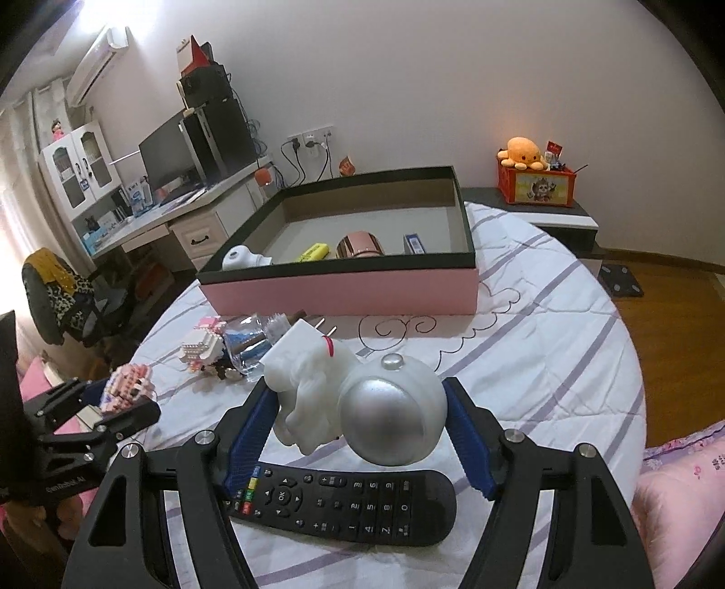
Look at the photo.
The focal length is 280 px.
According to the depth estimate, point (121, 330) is 134 centimeters from the camera.
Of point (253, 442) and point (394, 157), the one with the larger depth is point (394, 157).
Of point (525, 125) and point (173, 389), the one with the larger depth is point (525, 125).
